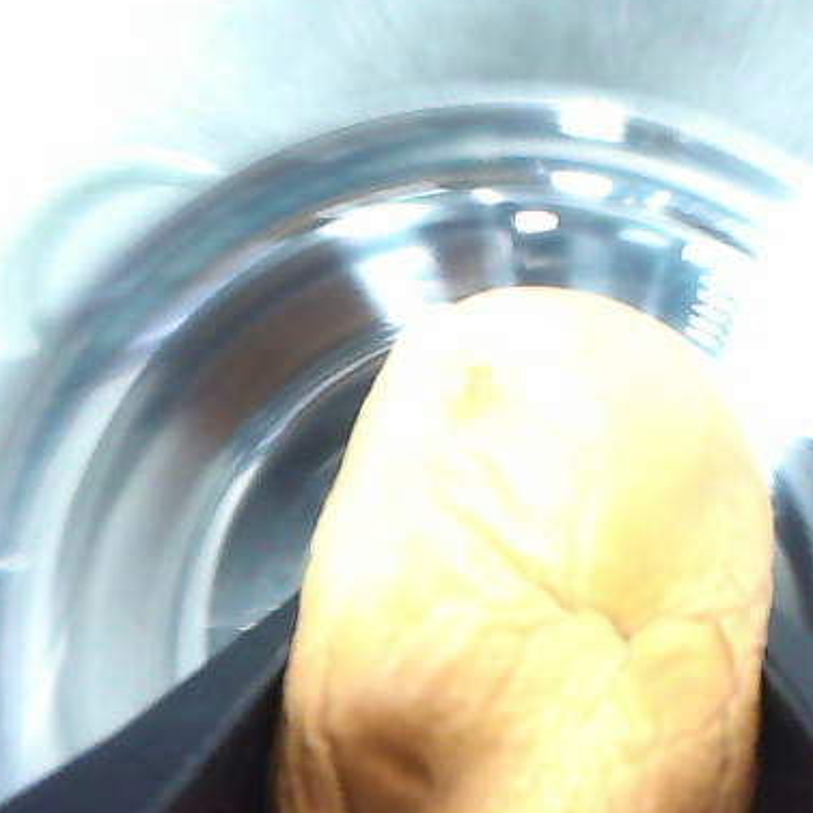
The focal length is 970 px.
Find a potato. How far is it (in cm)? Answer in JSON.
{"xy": [522, 680], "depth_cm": 9.1}
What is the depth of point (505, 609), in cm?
9.2
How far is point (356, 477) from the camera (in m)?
0.106
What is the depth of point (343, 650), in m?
0.094
